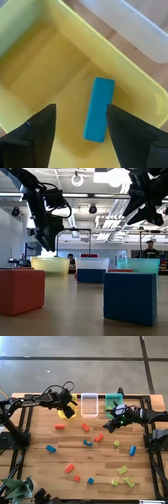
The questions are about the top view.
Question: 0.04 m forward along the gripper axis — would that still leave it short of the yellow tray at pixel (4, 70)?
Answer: Yep

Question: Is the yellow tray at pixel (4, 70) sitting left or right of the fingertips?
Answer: Left

